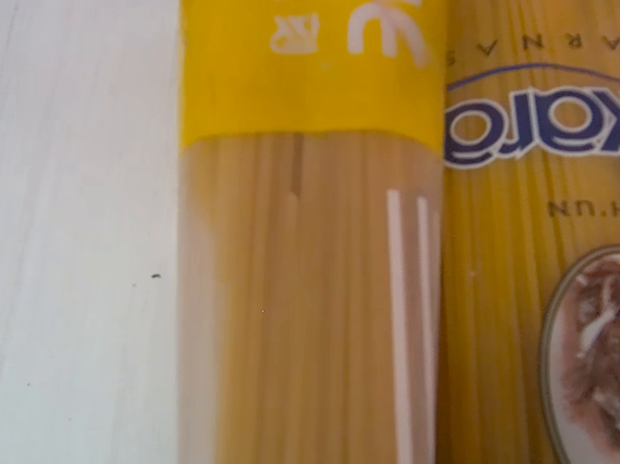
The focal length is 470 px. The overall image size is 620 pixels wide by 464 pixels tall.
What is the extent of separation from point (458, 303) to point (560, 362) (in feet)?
0.074

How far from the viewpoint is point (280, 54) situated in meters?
0.077

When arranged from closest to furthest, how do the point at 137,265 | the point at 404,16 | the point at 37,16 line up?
the point at 404,16
the point at 137,265
the point at 37,16

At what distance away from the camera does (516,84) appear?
0.383ft

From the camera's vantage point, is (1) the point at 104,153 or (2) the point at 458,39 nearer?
(2) the point at 458,39

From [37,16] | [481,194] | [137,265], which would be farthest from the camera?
[37,16]

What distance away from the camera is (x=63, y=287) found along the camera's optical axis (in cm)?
14.3

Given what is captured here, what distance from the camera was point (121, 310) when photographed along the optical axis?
0.454 ft

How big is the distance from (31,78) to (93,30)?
0.028 m

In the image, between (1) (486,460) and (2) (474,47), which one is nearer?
(1) (486,460)

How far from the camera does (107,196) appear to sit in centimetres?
15.2

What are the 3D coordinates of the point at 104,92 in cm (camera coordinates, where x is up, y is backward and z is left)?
(4.5, -16.7, 7.3)

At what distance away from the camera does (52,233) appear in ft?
0.493

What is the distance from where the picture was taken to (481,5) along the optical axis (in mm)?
127

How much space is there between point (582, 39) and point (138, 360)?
14.1 centimetres

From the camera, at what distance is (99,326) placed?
5.41 inches

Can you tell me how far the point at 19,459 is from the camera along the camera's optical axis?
127 millimetres

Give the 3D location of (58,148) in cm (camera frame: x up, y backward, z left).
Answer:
(2.6, -16.1, 8.7)

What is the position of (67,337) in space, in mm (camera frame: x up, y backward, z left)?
(-30, -138, 73)

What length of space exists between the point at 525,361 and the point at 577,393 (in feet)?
0.034

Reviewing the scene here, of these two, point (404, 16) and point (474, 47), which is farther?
point (474, 47)

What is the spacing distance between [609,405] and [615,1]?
0.096 m

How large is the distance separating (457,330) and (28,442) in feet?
0.398
